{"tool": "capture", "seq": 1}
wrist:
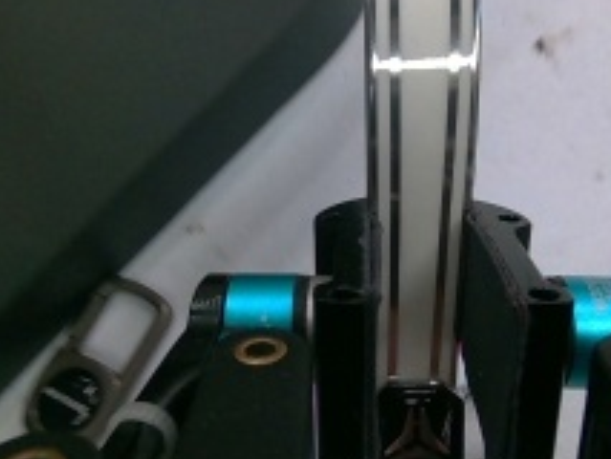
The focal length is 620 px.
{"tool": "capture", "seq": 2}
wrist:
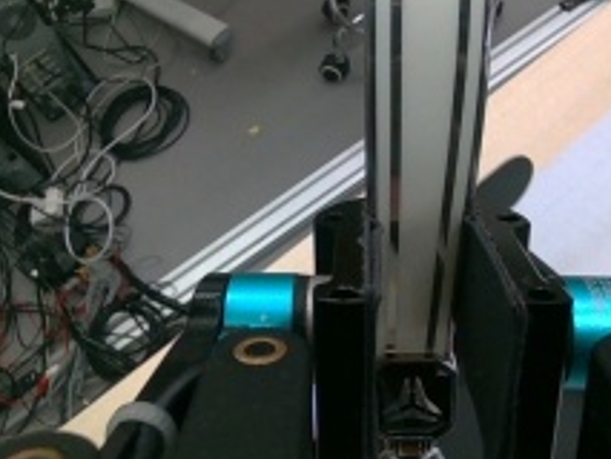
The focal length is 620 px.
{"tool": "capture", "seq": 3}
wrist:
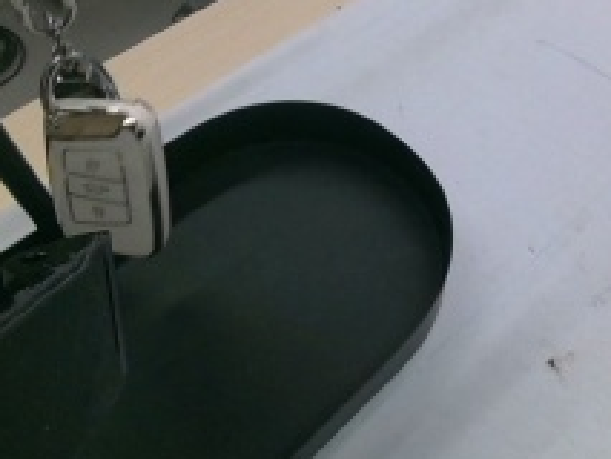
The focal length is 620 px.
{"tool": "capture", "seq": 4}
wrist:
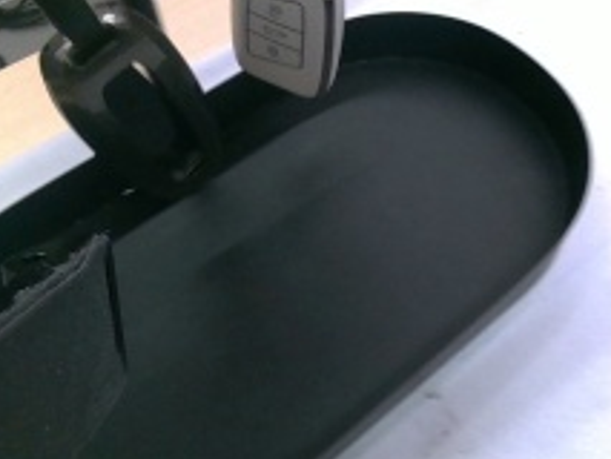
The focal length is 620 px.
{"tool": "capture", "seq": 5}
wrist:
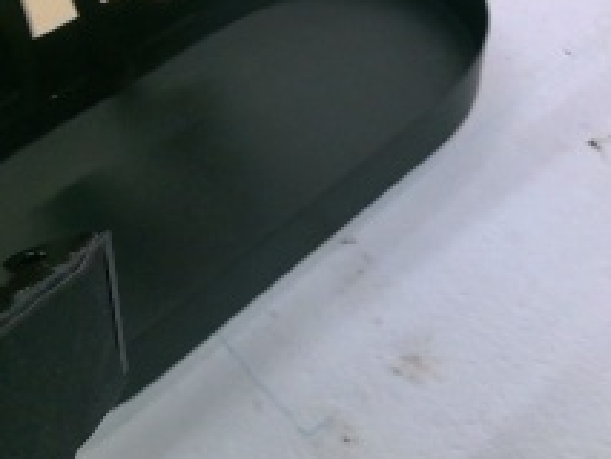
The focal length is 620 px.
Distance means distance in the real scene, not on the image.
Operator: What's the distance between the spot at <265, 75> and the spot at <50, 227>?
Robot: 11.7 cm.
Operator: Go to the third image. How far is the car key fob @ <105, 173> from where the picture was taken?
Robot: 21.6 cm.
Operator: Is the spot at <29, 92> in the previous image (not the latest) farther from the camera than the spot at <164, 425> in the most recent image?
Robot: Yes.
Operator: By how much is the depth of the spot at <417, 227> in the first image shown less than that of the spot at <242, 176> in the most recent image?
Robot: 16.9 cm.
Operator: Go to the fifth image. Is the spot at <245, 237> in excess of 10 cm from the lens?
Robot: Yes.
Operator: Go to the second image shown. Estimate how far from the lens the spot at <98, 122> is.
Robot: 153.3 cm.
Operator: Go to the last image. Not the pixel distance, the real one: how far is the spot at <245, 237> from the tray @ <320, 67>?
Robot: 9.9 cm.
